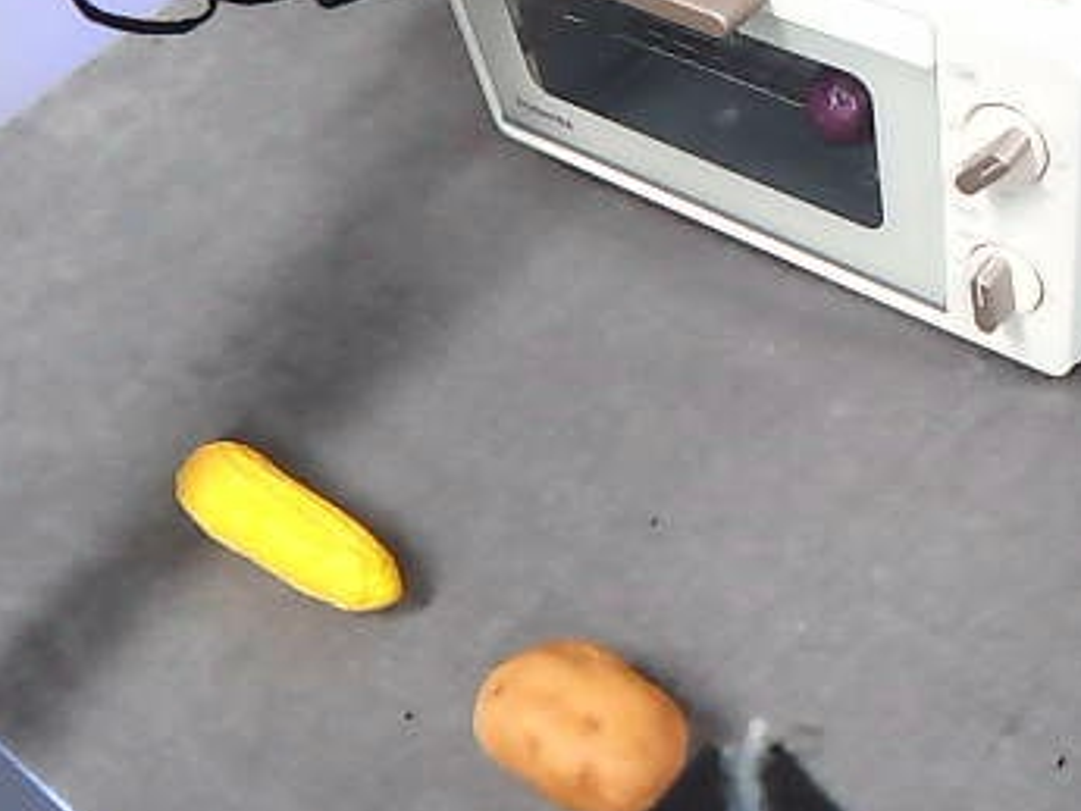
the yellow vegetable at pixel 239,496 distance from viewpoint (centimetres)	65
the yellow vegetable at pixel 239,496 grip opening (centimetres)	4
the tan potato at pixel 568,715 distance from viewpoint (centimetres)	55
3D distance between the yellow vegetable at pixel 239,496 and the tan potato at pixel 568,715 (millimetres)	216
